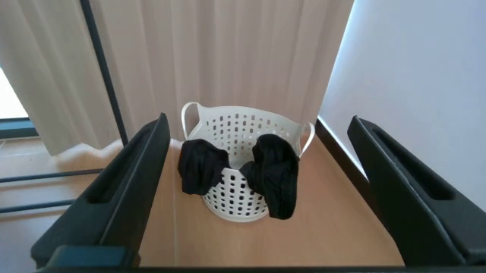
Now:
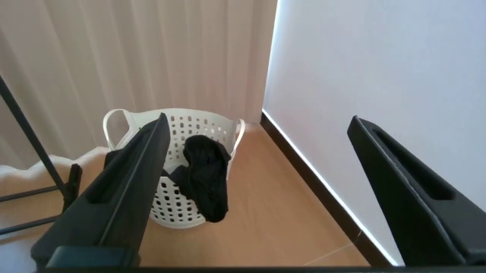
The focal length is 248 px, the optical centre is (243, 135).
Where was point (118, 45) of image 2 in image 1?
[195, 44]
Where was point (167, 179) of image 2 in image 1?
[237, 172]
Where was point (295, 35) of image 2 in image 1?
[368, 43]
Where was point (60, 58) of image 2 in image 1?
[144, 53]
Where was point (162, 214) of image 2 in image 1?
[222, 205]
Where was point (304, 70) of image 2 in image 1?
[373, 80]
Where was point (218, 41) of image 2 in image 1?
[286, 45]
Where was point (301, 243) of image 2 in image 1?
[355, 254]
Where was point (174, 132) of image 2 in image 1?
[235, 129]
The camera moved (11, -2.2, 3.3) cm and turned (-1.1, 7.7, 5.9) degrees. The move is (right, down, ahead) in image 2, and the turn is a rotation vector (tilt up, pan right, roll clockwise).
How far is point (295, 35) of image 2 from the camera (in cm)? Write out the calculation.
In image 1: (368, 43)
Lens distortion: small
Corrected for the turn = (368, 43) rotated by (1.1, -7.7, -5.9) degrees = (320, 32)
Shift in x = 320 - 295 = 25 px
Pixels from centre = 320 - 243 = 77 px
Depth = (focal length · move right - pixels from centre · move ahead) / shift = (248 · 11 - 77 · 3.3) / 25 = (2728 - 254.1) / 25 = 2473.9 / 25 = 99.0 cm
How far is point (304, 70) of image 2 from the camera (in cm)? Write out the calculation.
In image 1: (373, 80)
Lens distortion: small
Corrected for the turn = (373, 80) rotated by (1.1, -7.7, -5.9) degrees = (328, 67)
Shift in x = 328 - 304 = 24 px
Pixels from centre = 328 - 243 = 85 px
Depth = (focal length · move right - pixels from centre · move ahead) / shift = (248 · 11 - 85 · 3.3) / 24 = (2728 - 280.5) / 24 = 2447.5 / 24 = 102.0 cm
